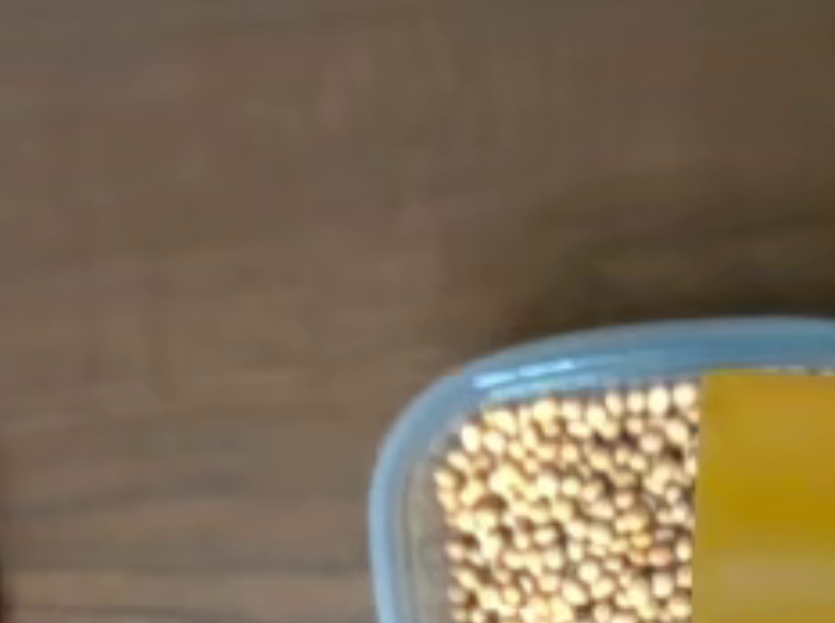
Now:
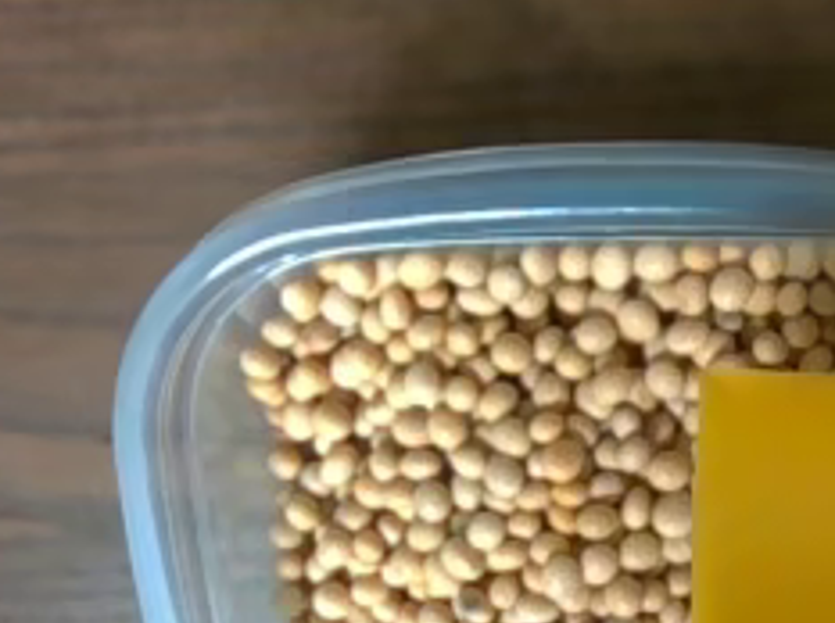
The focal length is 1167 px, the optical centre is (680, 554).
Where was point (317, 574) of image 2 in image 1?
[478, 618]
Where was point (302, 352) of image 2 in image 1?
[471, 471]
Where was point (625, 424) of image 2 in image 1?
[673, 494]
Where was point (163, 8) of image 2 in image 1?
[373, 297]
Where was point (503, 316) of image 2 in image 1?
[594, 437]
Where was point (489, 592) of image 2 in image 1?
[592, 613]
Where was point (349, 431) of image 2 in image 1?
[498, 521]
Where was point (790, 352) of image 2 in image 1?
hidden
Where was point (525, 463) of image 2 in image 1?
[612, 523]
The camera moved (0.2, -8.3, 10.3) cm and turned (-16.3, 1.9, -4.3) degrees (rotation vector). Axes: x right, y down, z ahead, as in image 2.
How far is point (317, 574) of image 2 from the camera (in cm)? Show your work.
Match in image 1: (478, 618)
Lens distortion: small
Without the rotation = (478, 618) rotated by (16.3, -1.9, 4.3) degrees = (440, 263)
Shift in y = 263 - 574 = -311 px
Pixels from centre = 263 - 554 = -291 px
Depth = (focal length × move down - pixels from centre × move ahead) / shift = (1167 × (-8.3) - (-291) × 10.3) / (-311) = (-9686.1 - (-2997.3)) / (-311) = -6688.8 / (-311) = 21.5 cm
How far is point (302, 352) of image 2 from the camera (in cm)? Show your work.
Match in image 1: (471, 471)
Lens distortion: small
Without the rotation = (471, 471) rotated by (16.3, -1.9, 4.3) degrees = (436, 100)
Shift in y = 100 - 352 = -252 px
Pixels from centre = 100 - 554 = -454 px
Depth = (focal length × move down - pixels from centre × move ahead) / shift = (1167 × (-8.3) - (-454) × 10.3) / (-252) = (-9686.1 - (-4676.2)) / (-252) = -5009.9 / (-252) = 19.9 cm
